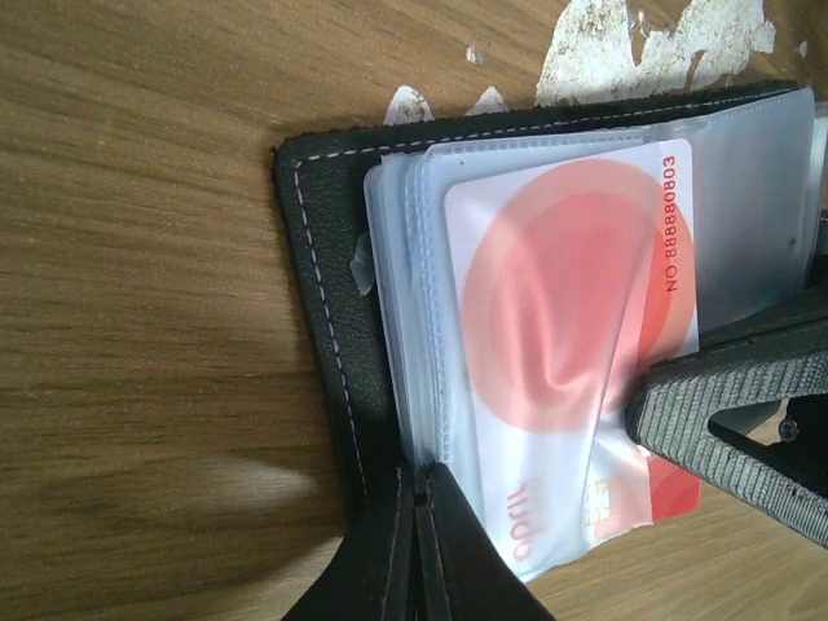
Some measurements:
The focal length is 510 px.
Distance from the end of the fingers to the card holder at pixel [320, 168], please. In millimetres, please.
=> 61 millimetres
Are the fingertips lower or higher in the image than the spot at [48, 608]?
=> higher
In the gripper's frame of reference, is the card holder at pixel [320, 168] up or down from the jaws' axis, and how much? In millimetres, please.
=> up by 59 millimetres
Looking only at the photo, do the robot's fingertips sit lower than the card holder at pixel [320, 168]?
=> yes
